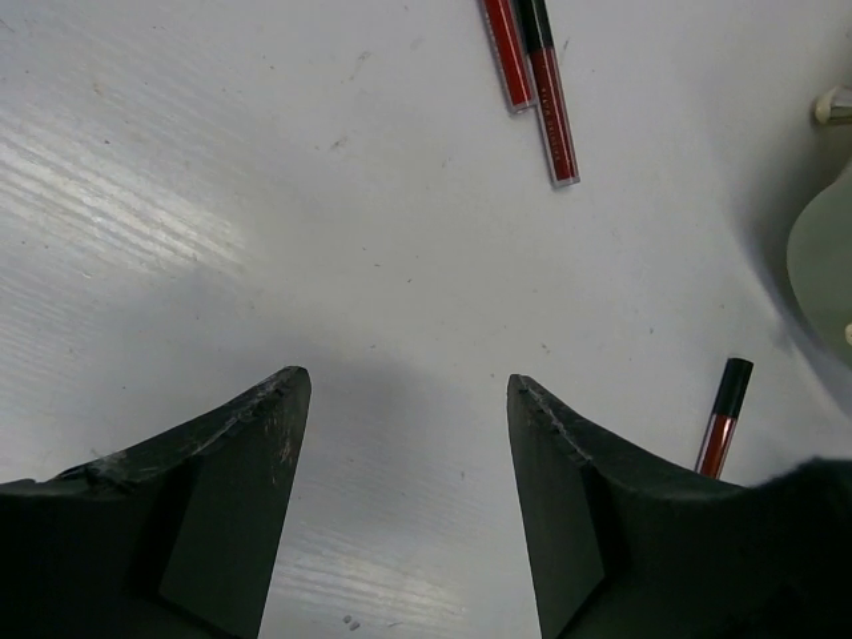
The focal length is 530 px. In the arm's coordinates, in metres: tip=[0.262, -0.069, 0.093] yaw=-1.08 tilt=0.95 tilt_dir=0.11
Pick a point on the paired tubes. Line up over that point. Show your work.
Paired tubes: at (549, 107)
Spot straight below the gripper: (325, 358)
Offset right in the image ≈ 0.106 m
Offset up in the image ≈ 0.119 m
Image right, in the arm's axes = (cos(yaw), sin(yaw)) = (cos(-1.08), sin(-1.08)) = (0.471, -0.882)
Image up, in the arm's axes = (-sin(yaw), cos(yaw)) = (0.882, 0.471)
Move = offset right · image right + offset up · image up = 0.106 · (0.471, -0.882) + 0.119 · (0.882, 0.471) = (0.155, -0.037) m
Target = tip + move = (0.262, -0.069) + (0.155, -0.037) = (0.417, -0.106) m
Length of the move = √(0.155² + (-0.037)²) = 0.159 m
Already lined up (within 0.02 m)? 0.159 ≥ 0.02, so no
